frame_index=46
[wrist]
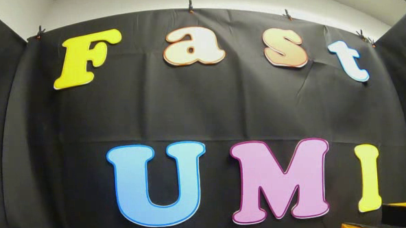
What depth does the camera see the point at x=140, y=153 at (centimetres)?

71.4 cm.

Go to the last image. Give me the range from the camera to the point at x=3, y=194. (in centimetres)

About 52.8 cm.

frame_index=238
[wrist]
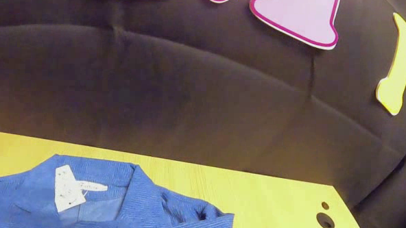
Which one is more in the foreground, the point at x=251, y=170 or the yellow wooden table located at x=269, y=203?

The nearer one is the yellow wooden table located at x=269, y=203.

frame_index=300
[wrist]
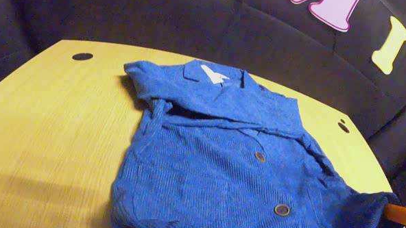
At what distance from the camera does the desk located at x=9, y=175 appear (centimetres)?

The desk located at x=9, y=175 sits about 18.3 cm away.

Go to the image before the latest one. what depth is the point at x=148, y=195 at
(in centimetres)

About 30.0 cm.

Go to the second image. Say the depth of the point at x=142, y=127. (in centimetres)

Roughly 36.9 cm from the viewpoint.

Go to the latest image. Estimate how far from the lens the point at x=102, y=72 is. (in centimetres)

That's 44.4 cm.

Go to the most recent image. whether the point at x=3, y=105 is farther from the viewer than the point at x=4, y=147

yes

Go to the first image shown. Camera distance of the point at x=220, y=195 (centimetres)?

About 68.5 cm.

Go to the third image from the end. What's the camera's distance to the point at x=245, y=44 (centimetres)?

Its depth is about 91.2 cm.

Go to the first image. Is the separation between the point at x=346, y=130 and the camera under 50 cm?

no

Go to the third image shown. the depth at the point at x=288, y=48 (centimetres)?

Roughly 64.1 cm from the viewpoint.

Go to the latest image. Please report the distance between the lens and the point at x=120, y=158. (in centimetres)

I'd say 26.0 cm.

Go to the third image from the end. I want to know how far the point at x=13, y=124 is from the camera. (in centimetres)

Depth: 67.0 cm.

